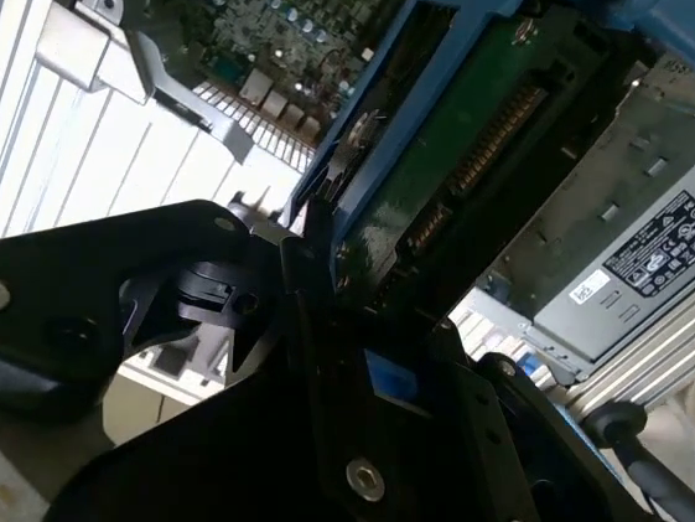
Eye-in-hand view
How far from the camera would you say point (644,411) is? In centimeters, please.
62.7 centimeters
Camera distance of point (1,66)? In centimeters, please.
40.7 centimeters
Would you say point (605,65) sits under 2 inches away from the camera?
no
